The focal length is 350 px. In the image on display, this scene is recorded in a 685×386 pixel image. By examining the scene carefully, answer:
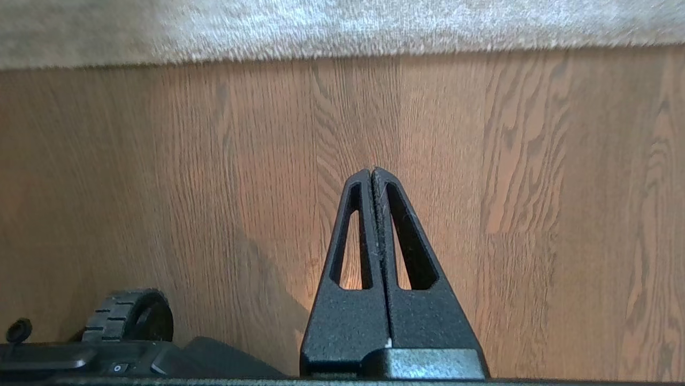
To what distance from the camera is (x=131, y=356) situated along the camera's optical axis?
0.379m

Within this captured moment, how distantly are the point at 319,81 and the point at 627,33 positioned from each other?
430 millimetres

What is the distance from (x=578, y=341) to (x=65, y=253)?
85.4cm

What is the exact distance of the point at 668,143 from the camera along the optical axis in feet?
1.658

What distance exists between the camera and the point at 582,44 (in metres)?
0.471

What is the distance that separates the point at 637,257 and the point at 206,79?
0.720 m

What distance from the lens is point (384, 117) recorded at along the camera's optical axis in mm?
501

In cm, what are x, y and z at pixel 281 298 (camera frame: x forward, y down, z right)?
(56.1, 16.6, -10.0)

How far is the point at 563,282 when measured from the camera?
543 mm

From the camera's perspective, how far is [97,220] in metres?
0.544

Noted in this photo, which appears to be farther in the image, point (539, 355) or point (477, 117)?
point (539, 355)

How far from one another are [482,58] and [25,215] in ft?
2.424

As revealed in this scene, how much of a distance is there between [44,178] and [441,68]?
2.048 feet

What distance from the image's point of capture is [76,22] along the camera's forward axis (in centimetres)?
47.3

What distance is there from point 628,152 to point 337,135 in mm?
436

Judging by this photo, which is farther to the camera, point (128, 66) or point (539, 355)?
point (539, 355)

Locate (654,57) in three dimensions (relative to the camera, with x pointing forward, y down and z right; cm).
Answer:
(48.0, -19.6, 43.9)

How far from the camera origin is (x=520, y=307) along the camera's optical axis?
549 millimetres

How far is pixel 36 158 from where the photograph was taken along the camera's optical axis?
0.525 metres

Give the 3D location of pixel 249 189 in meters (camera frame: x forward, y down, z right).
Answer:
(0.528, -0.011, -0.144)

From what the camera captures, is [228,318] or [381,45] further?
[228,318]
